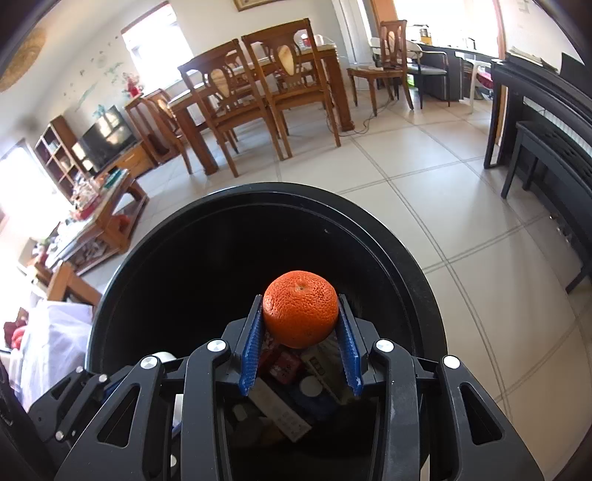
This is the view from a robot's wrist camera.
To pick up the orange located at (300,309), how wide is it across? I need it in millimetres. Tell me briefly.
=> The orange located at (300,309) measures 35 millimetres across.
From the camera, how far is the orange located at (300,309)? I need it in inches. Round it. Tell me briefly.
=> Seen from the camera, the orange located at (300,309) lies at a depth of 4 inches.
